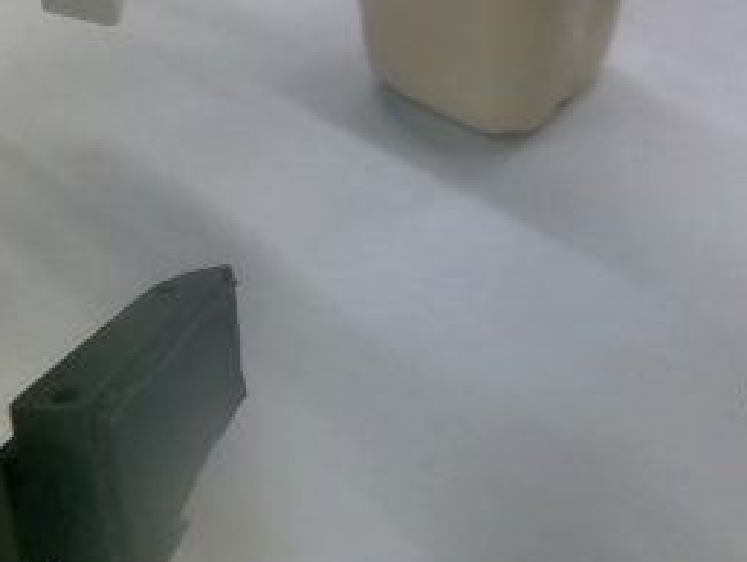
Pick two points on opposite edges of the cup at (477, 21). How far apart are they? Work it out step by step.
Real size ≈ 9.3 cm
Edges: (363, 21), (615, 21)
Size in pixels = 615 - 363 = 252 px
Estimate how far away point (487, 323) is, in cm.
19.0
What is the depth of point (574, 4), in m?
0.203
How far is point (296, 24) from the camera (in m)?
0.288
